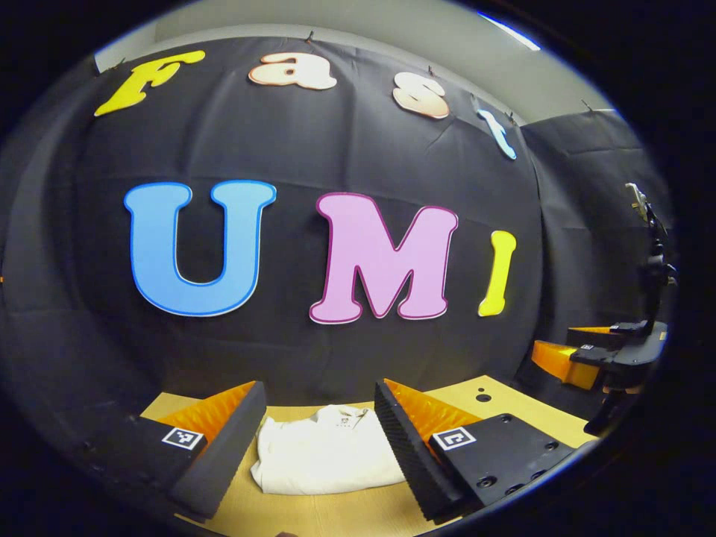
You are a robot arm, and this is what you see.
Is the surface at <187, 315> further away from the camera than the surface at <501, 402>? No.
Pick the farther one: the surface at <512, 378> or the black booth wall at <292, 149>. Probably the surface at <512, 378>.
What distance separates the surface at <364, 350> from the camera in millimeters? 558 mm.
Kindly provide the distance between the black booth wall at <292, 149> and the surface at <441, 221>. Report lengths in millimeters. Somewhere around 406 mm.
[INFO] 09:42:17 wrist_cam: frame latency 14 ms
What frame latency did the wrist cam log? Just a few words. 14 ms
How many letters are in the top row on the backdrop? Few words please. Four letters
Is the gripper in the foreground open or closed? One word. Open
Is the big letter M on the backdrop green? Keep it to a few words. No, it's pink.
